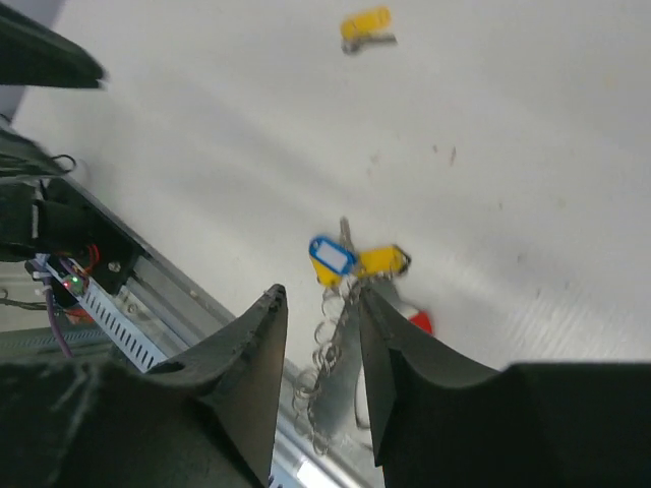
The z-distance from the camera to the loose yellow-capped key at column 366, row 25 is 0.371 m.
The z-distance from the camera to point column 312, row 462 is 0.358 m.
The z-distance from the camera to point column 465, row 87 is 0.331 m.
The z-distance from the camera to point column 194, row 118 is 0.448 m.
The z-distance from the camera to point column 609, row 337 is 0.275 m.
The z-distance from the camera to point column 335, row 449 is 0.351 m.
